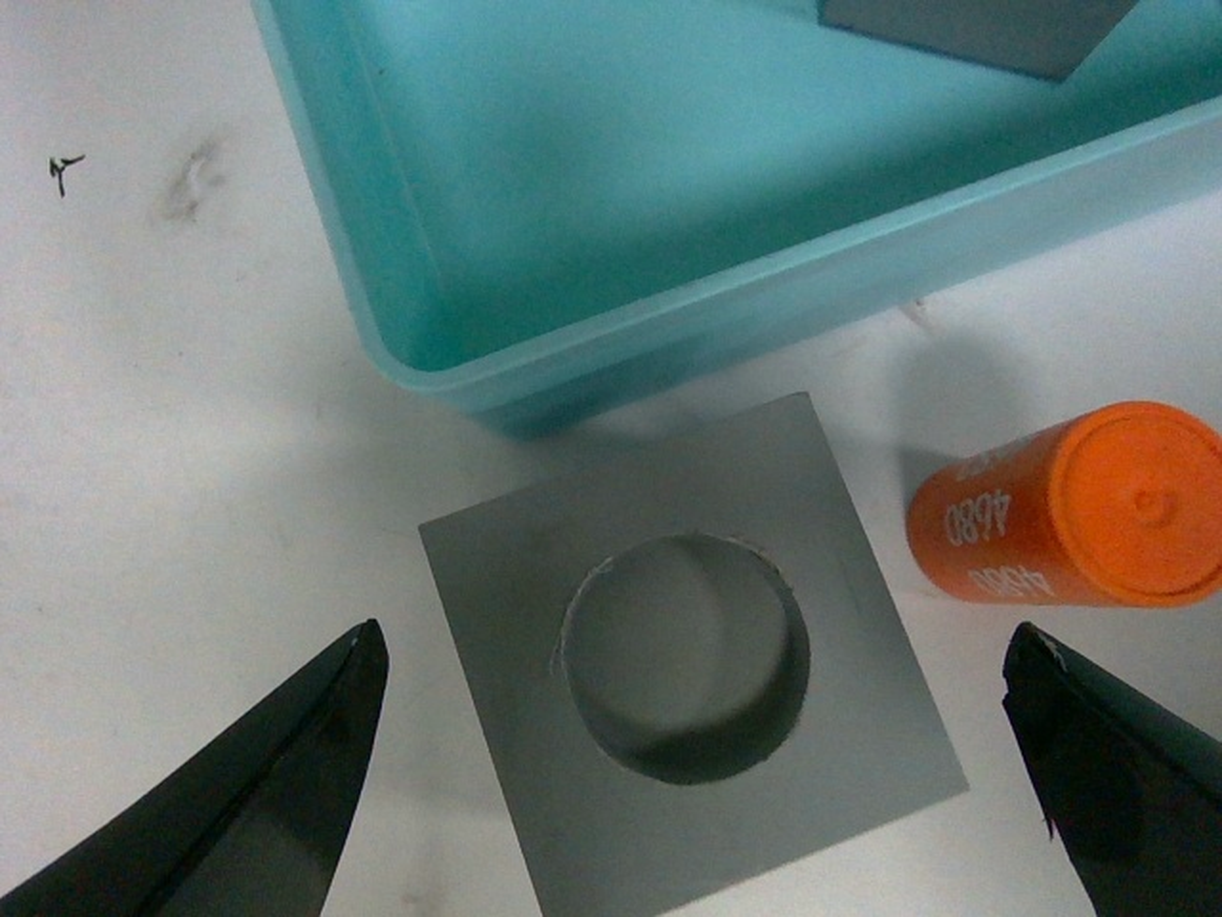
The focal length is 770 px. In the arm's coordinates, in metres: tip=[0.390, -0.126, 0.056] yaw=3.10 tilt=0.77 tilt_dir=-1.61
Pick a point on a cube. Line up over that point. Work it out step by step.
Cube: at (688, 661)
Where the gripper would land: (645, 644)
Gap right in the image ≈ 0.009 m
Gap up in the image ≈ -0.004 m
Image right, in the arm's axes = (cos(yaw), sin(yaw)) = (cos(3.10), sin(3.10)) = (-0.999, 0.042)
Image up, in the arm's axes = (-sin(yaw), cos(yaw)) = (-0.042, -0.999)
Move = gap right · image right + gap up · image up = 0.009 · (-0.999, 0.042) + (-0.004) · (-0.042, -0.999) = (-0.009, 0.004) m
New position = tip + move = (0.390, -0.126) + (-0.009, 0.004) = (0.381, -0.122) m
Distance to move = √((-0.009)² + 0.004²) = 0.010 m
Lined up to begin with (within 0.02 m)? 0.010 < 0.02, so yes
